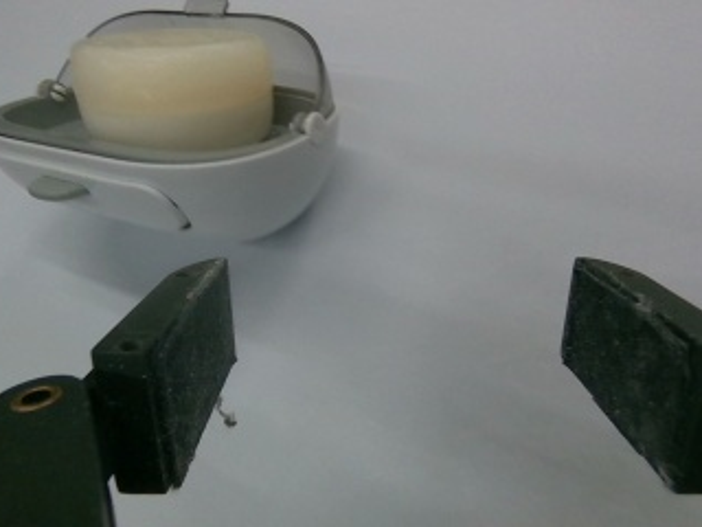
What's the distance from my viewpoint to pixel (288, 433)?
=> 15.1 centimetres
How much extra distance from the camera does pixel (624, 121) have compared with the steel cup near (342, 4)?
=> Can't see any steel cup
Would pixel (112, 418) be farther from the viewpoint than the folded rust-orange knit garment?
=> No folded rust-orange knit garment in this image
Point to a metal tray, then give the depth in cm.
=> No metal tray visible
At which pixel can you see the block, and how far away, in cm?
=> (170, 77), 14.7 centimetres
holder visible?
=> Yes
